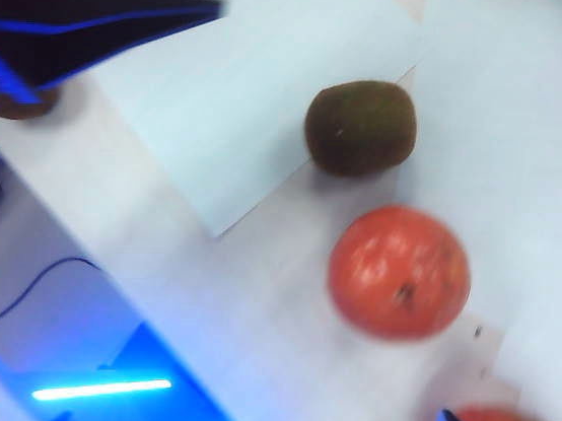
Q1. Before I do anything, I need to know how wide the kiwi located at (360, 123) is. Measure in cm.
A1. About 6.9 centimetres.

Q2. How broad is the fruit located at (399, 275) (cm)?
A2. About 7.3 centimetres.

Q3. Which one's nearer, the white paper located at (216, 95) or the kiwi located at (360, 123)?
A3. The kiwi.

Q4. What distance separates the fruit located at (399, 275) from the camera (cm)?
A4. About 23.3 centimetres.

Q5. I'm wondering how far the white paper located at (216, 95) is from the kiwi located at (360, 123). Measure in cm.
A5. About 13.7 centimetres.

